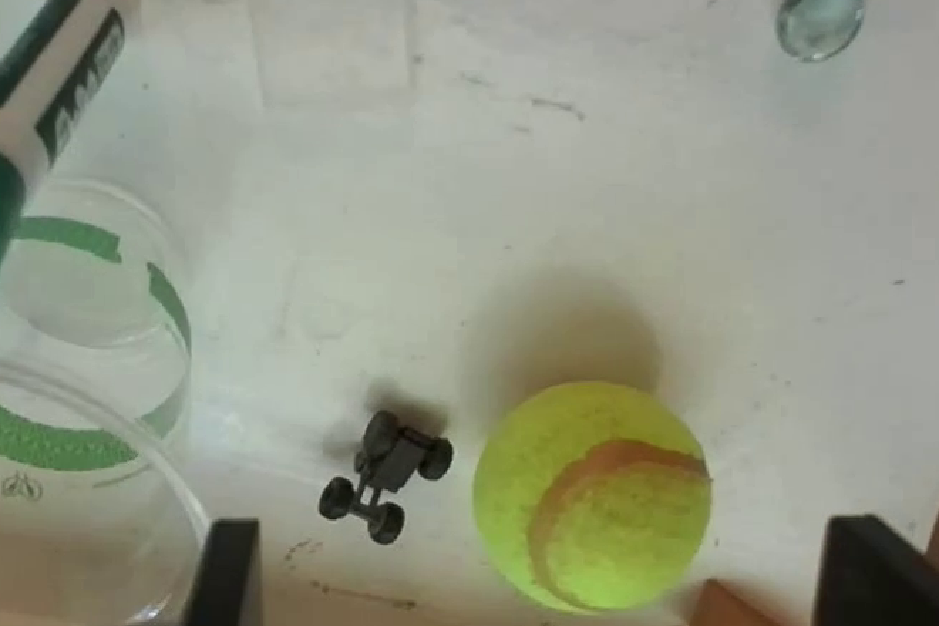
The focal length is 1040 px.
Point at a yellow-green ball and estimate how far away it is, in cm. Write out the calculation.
Pixel: (592, 477)
Opposite edges: (473, 497), (710, 497)
Span in the image = 710 − 473 = 237 px
True span ≈ 6.0 cm
Depth = focal length × true span / span in the image = 1040 × 6.0 / 237 = 26.3 cm
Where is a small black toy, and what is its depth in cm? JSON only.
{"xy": [403, 453], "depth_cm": 30.1}
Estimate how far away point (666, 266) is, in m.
0.276
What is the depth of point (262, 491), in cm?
32.7
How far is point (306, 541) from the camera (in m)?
0.340
